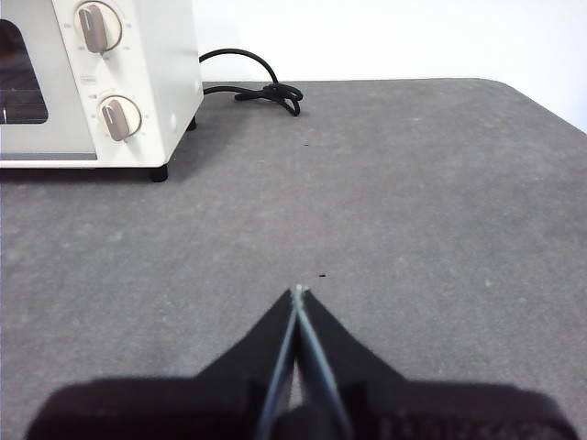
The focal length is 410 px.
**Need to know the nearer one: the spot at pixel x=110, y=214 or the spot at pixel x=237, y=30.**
spot at pixel x=110, y=214

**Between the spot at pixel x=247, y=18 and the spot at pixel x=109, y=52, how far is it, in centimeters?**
41.6

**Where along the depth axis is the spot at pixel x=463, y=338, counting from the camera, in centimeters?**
26.7

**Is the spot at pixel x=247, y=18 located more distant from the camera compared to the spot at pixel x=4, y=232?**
Yes.

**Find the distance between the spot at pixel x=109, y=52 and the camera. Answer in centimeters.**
34.1

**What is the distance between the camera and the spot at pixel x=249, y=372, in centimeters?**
8.0

